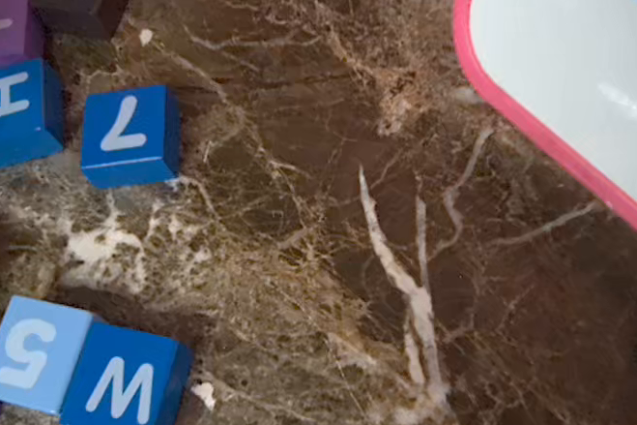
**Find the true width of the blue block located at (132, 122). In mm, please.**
33 mm

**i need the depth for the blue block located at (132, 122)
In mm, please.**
227 mm

